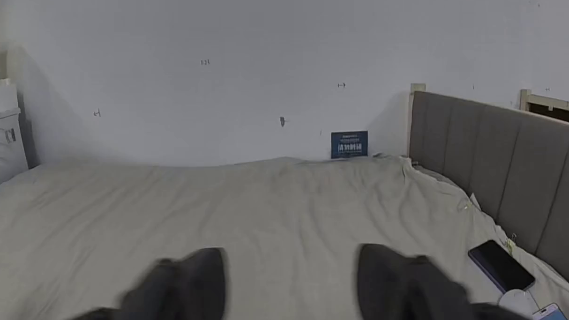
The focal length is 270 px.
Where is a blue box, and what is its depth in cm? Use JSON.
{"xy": [345, 143], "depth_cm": 124.0}
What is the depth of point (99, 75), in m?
1.109
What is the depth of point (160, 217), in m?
0.695
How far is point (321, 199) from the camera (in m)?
0.808
